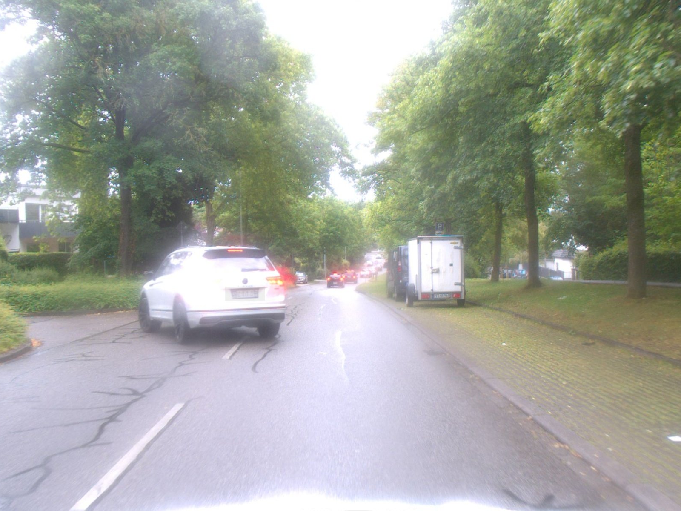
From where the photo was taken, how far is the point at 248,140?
29.5 meters

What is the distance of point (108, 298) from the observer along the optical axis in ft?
74.1

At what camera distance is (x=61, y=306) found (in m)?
22.1

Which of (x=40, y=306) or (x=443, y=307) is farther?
(x=40, y=306)

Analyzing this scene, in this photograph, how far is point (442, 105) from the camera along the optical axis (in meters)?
13.3

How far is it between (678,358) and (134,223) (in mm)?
22962

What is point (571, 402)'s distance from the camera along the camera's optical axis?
701cm

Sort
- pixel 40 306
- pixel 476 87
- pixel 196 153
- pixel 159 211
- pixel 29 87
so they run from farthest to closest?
pixel 159 211 → pixel 196 153 → pixel 29 87 → pixel 40 306 → pixel 476 87

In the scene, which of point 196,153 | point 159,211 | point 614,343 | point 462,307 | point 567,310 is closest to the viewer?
point 614,343

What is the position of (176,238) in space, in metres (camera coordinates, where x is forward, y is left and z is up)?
(32.07, 7.61, 0.76)

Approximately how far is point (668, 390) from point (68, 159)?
23.9m

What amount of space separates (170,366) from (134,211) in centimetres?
1987

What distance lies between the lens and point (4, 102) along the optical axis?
80.6 ft

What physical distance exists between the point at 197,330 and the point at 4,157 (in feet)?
58.1

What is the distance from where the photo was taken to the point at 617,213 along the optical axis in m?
32.3

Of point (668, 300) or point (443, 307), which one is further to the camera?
point (443, 307)

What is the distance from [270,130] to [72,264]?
34.0ft

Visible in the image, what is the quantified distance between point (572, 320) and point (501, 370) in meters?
5.25

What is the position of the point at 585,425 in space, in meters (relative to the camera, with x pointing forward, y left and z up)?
(6.11, -2.19, -1.44)

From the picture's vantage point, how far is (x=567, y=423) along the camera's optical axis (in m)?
6.14

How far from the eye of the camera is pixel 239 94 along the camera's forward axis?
25.2 m

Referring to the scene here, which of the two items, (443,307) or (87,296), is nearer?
(443,307)

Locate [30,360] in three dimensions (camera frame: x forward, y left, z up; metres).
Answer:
(10.93, 4.88, -1.57)
